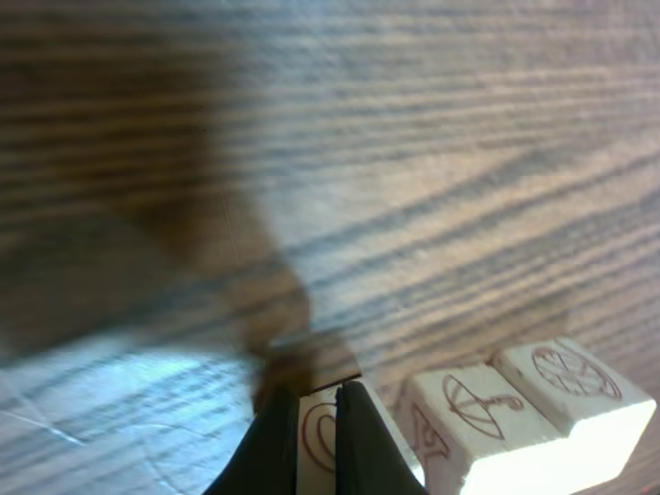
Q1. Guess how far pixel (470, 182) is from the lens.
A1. 10 centimetres.

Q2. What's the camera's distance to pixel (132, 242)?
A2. It's about 8 centimetres away.

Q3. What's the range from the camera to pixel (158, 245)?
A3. It's 8 centimetres away.

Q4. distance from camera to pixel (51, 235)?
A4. Roughly 8 centimetres from the viewpoint.

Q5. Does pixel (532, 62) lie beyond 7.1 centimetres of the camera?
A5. Yes.

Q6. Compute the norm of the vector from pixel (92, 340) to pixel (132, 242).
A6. Close to 2 centimetres.

